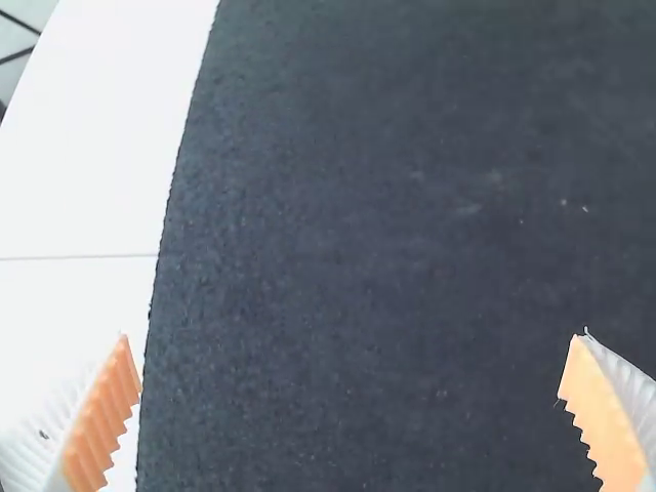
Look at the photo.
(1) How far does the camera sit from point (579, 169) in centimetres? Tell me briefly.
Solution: The distance between the lens and point (579, 169) is 38.1 centimetres.
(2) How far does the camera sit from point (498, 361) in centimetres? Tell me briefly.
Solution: The distance between the lens and point (498, 361) is 33.6 centimetres.
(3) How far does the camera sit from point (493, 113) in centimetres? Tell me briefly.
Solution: The distance between the lens and point (493, 113) is 40.7 centimetres.
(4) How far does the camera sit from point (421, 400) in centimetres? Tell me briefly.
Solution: The distance between the lens and point (421, 400) is 33.3 centimetres.
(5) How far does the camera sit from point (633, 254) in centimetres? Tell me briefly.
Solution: The distance between the lens and point (633, 254) is 35.1 centimetres.
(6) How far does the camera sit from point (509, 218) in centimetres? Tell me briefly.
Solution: The distance between the lens and point (509, 218) is 37.2 centimetres.
